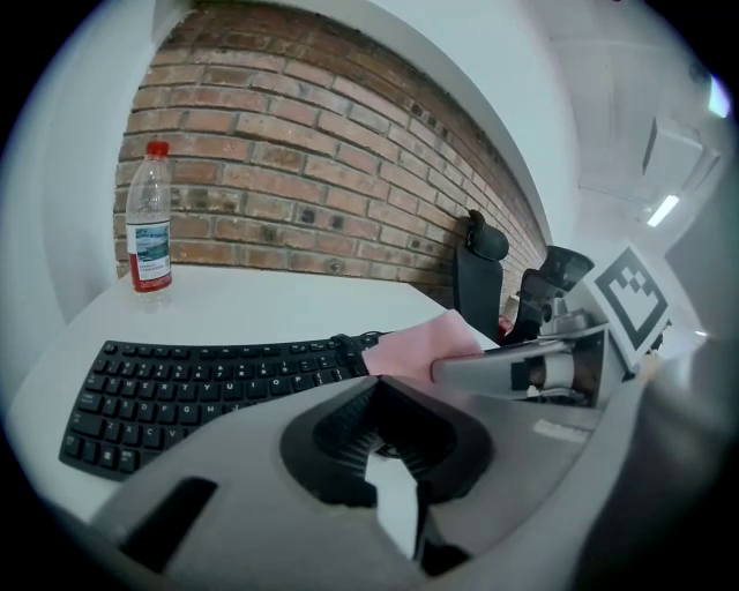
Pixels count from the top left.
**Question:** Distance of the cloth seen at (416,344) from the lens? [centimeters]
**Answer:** Roughly 15.0 cm from the viewpoint.

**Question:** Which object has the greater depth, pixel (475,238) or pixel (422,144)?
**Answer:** My answer is pixel (475,238).

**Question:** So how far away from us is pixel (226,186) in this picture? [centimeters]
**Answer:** Its depth is about 27.3 cm.

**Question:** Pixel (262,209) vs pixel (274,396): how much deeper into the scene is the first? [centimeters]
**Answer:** Just about 21.8 cm.

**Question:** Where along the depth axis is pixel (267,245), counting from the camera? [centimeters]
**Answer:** 37.4 cm.

